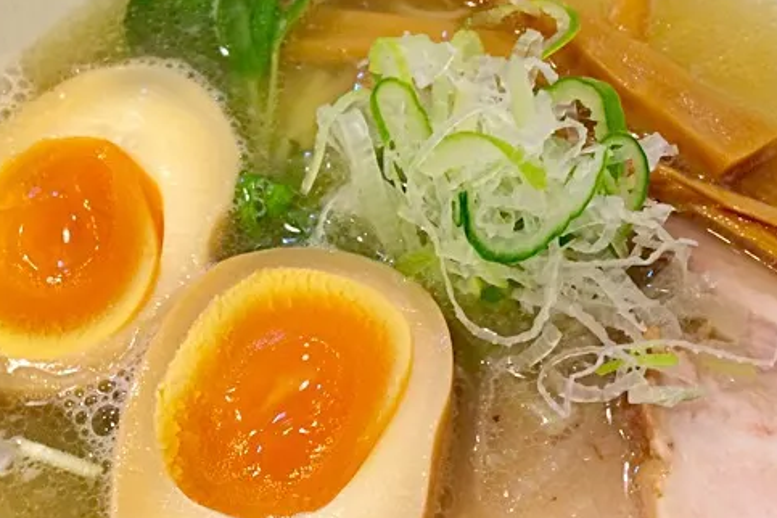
Query: Estimate how far from the lens the shredded green onion near column 515, row 211 is. Use a full sentence.
Result: Looking through the camera, the shredded green onion near column 515, row 211 is about 17.9 centimetres away.
Query: Before the grasp: does the egg yolk near column 280, row 391 fit within a 4 centimetres grip aperture? Return a boolean.
Result: True
Query: Please report the distance between the lens and the egg yolk near column 280, row 391. Use a full sentence.
Result: Along the camera's viewing axis, the egg yolk near column 280, row 391 is 17.4 centimetres out.
